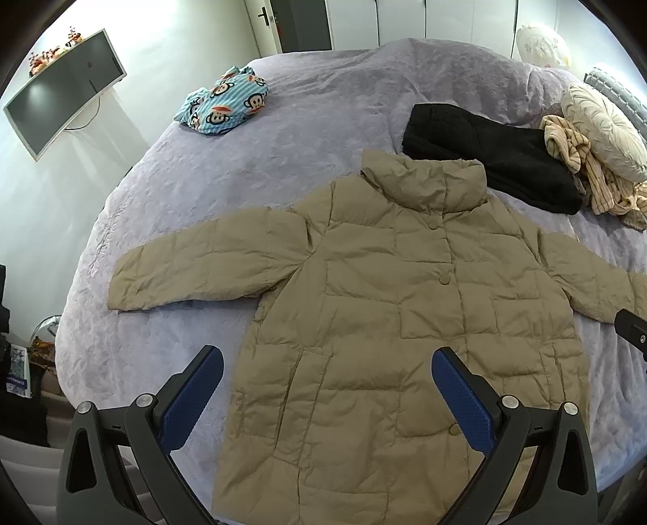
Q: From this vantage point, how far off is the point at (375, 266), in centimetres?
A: 33.9 centimetres
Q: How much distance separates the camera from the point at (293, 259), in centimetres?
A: 35.1 centimetres
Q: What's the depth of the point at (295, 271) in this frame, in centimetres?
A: 34.6 centimetres
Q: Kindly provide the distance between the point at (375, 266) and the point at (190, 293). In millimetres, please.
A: 281 millimetres
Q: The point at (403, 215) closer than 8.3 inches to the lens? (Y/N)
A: N
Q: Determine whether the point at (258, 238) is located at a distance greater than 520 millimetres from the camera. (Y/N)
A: N
